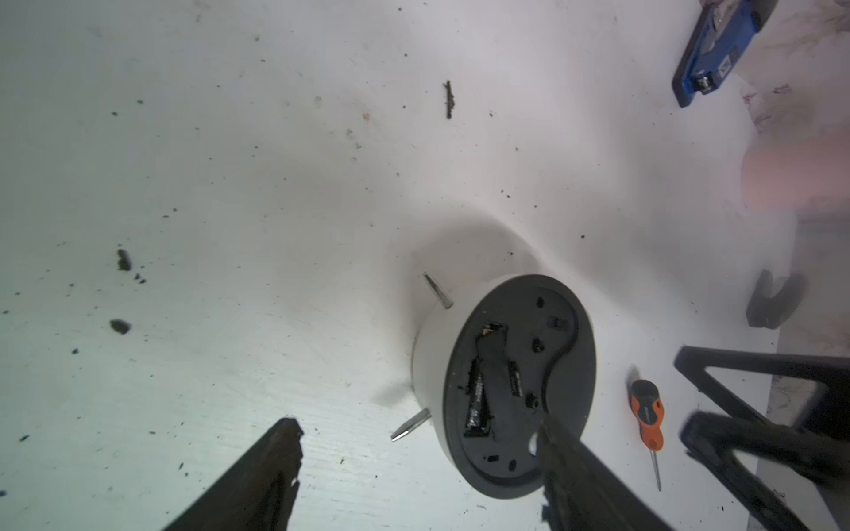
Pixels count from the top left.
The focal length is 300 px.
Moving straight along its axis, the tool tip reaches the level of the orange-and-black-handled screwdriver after 0.14 metres.
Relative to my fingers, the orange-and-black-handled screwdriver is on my right.
